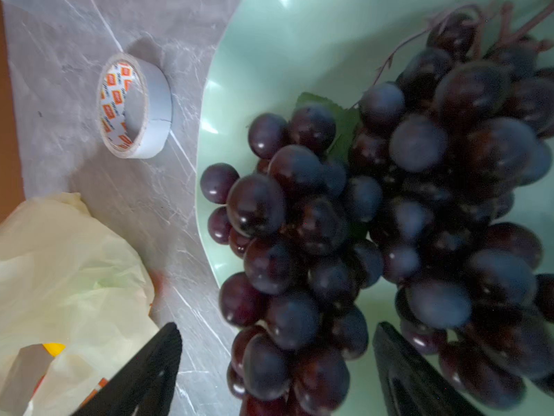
> Moving the tape roll away from the photo's centre by pushing: which side is the pusher on, left or right?
Right.
> If I flick the tape roll sideways toward whichever left-or-right border of the image is closest, does it go right or left?
Left.
> Sorting detections by x ascending, would the plastic bag located at (54,279) come before or after an object sitting exactly at the image centre?
Before.
> Imagine arms parked at each side of the frame. Which arm, right or left, would need to stretch less to reach the plastic bag located at (54,279)?
Left.
